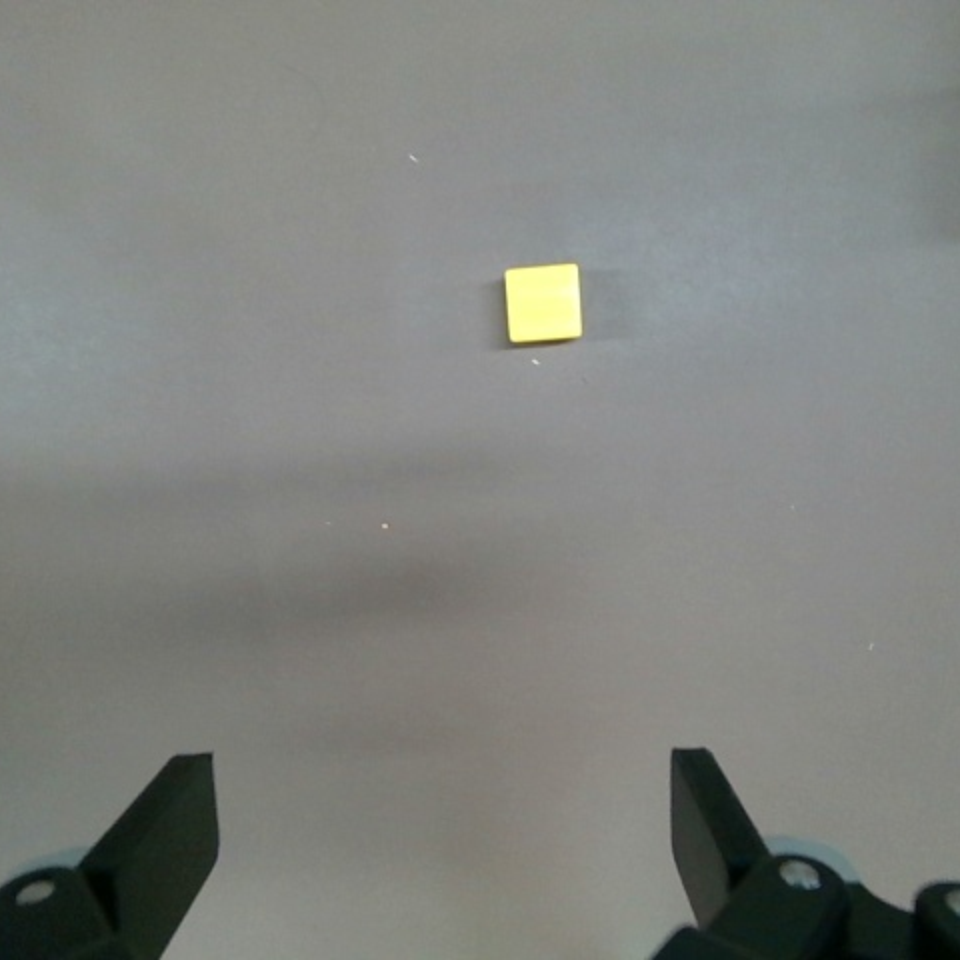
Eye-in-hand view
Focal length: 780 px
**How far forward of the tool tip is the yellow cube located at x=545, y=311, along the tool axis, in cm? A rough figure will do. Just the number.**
38

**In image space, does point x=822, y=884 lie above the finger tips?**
no

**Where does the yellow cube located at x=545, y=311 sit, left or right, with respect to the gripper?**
right

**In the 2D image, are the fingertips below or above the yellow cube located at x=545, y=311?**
below

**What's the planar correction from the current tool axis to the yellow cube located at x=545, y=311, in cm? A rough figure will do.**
right 5 and up 13

